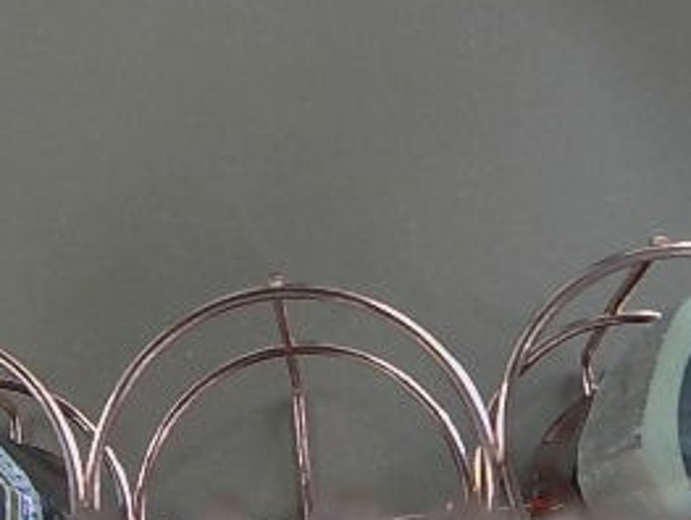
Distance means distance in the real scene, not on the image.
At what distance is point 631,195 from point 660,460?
8.23 inches

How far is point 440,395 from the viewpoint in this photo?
37.9 cm

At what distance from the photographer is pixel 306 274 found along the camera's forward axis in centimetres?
39.3

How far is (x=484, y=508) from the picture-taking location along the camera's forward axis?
36.6 centimetres

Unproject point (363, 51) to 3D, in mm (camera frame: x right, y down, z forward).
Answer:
(6, -71, 417)

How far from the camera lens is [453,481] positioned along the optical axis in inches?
14.60

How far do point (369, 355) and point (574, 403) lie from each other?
0.064m

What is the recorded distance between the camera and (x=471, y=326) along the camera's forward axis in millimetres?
386

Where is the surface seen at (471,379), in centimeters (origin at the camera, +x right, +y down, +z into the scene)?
(3.9, 3.7, 38.0)

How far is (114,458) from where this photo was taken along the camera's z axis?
361 mm

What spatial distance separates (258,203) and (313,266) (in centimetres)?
2.8

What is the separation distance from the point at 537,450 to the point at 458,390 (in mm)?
30

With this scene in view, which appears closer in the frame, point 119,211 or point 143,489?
point 143,489

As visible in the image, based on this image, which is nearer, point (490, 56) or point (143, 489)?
point (143, 489)

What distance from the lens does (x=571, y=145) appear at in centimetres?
40.5

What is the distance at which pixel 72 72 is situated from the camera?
41.6 cm

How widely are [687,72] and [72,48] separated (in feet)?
0.684

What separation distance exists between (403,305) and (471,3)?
0.111 metres

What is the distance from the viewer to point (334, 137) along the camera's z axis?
0.407m

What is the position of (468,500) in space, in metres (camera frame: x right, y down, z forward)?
(0.037, 0.072, 0.368)
